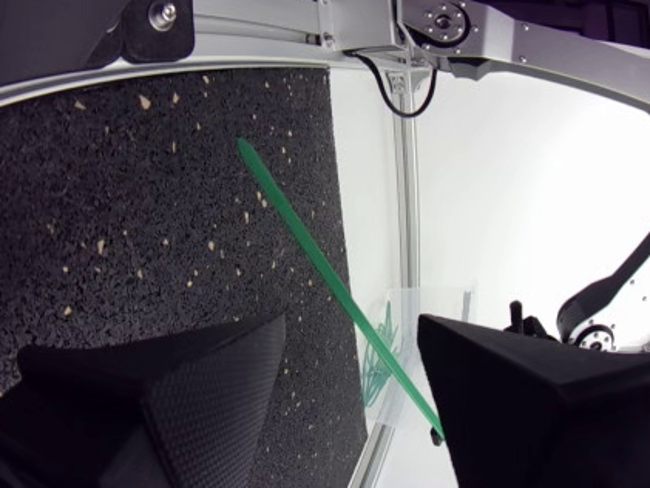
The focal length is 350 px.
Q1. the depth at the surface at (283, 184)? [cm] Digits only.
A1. 27

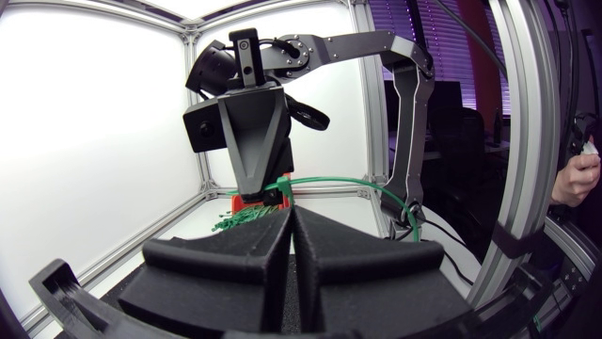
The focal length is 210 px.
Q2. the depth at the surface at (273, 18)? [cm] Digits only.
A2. 72

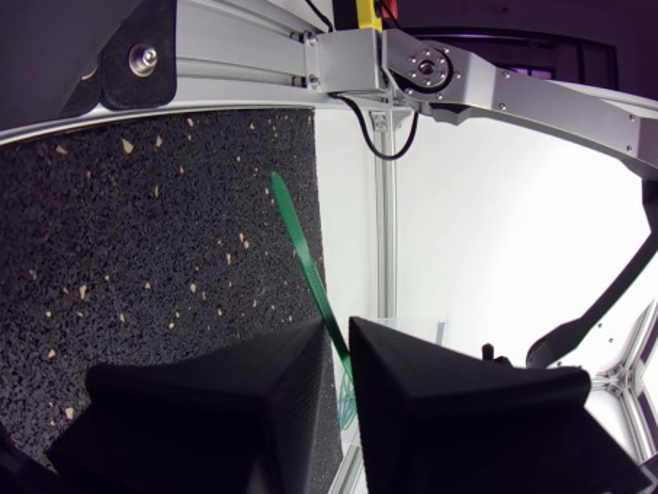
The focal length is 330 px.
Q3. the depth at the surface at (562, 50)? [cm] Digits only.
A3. 172

